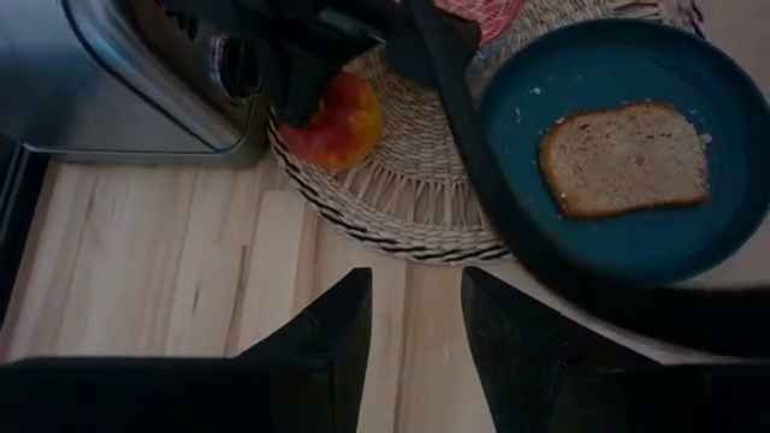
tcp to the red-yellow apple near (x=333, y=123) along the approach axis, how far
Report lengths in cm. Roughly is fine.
Roughly 17 cm ahead of the tips.
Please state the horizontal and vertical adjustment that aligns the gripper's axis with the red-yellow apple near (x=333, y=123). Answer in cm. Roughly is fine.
You'd move 5 cm to the left and 3 cm up.
